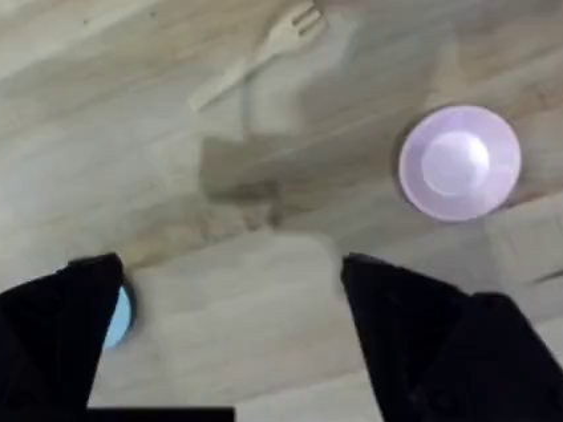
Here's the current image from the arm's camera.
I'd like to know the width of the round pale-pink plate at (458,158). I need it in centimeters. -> About 7.9 cm
